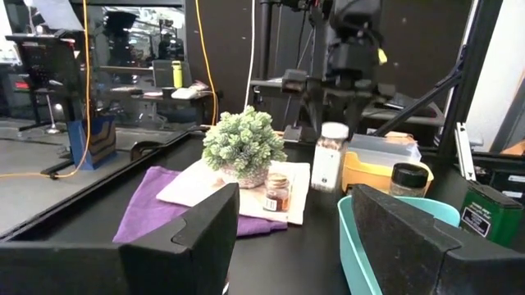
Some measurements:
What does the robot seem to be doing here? A robot arm seems to be moving a white-capped jar among the items on the table.
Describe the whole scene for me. Several items sit on a dark table, including a leafy plant, a few jars, folded cloths and a teal container. A dark robot arm reaches down over the table from behind, and parts of a gripper show at the bottom of the view. Behind it all is a room with desks, equipment and hanging cables.
In this picture, how far from the camera is the white-capped spice jar at <330, 156>? Answer in a sentence. The camera is 422 mm from the white-capped spice jar at <330, 156>.
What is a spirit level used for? It is used to check whether a surface is perfectly horizontal or vertical.
Tell me if the white-capped spice jar at <330, 156> is further right than the fingers. Answer yes or no. yes
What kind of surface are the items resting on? A black tabletop.
